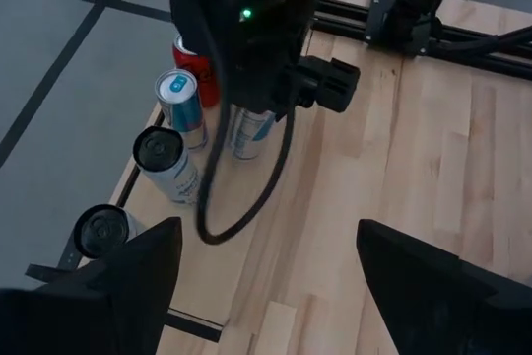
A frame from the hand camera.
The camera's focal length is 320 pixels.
To move the blue can at (178, 99) farther from the middle of the picture, which way would it have to go, left or right? left
To push the blue can at (178, 99) aside, should the gripper travel along the right or left part of the frame? left
